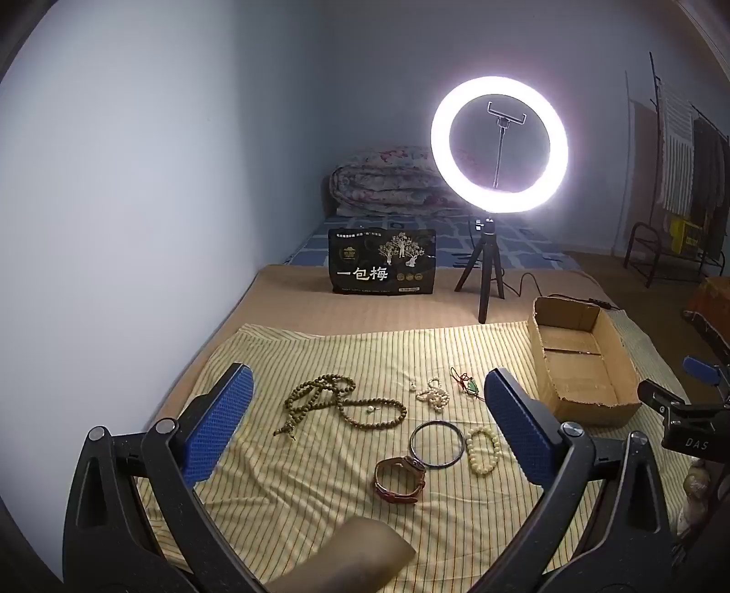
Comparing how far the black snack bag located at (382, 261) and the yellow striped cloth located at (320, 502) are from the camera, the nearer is the yellow striped cloth.
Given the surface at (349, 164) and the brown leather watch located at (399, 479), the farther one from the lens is the surface at (349, 164).
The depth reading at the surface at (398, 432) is 32.7cm.
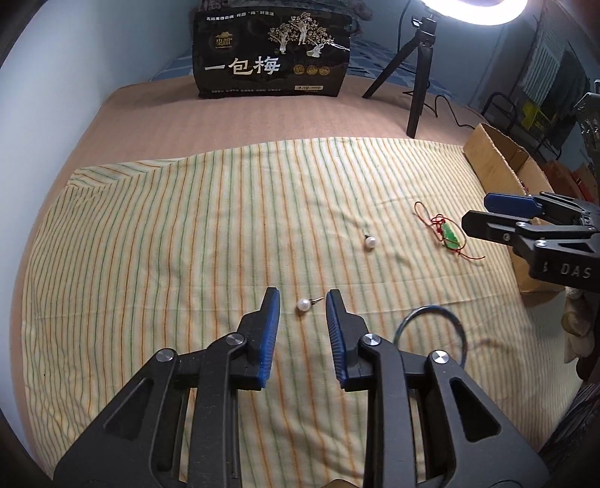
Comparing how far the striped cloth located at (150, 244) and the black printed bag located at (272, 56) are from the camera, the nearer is the striped cloth.
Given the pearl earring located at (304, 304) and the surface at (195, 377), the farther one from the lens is the pearl earring located at (304, 304).
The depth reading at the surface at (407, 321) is 14.6cm.
